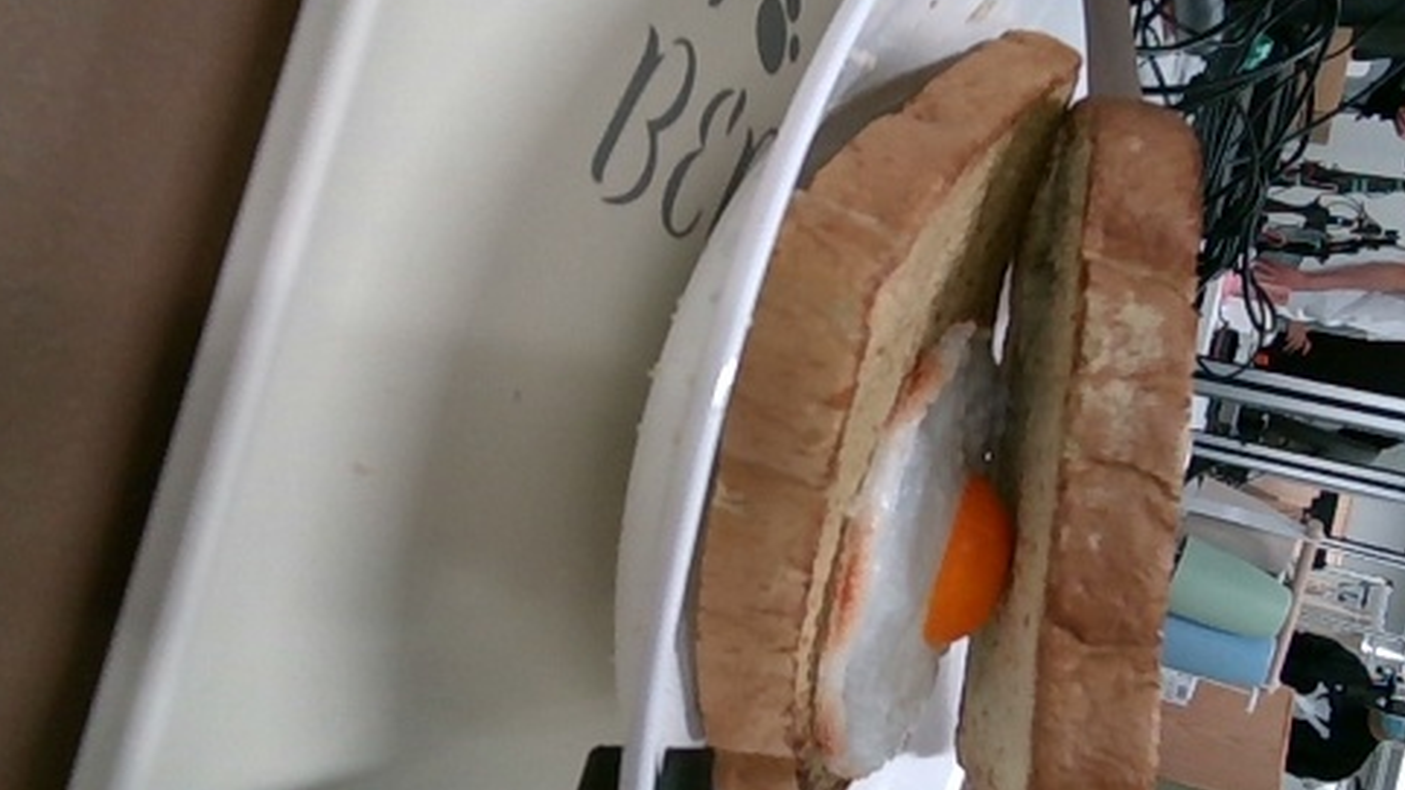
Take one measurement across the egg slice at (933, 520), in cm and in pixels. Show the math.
Actual size ≈ 7.7 cm
Endpoints: (862, 774), (987, 334)
Apparent size = √((987 − 862)² + (774 − 334)²) = 457 px
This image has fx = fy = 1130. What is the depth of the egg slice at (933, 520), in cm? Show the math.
Distance from the camera = focal length × actual size ÷ apparent size = 1130 × 7.7 ÷ 457 = 19.0 cm
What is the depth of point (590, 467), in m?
0.181
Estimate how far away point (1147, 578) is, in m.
0.173
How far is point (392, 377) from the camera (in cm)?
13.5
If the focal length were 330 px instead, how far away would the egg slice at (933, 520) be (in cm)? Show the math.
Distance from the camera = focal length × actual size ÷ apparent size = 330 × 7.7 ÷ 457 = 5.6 cm
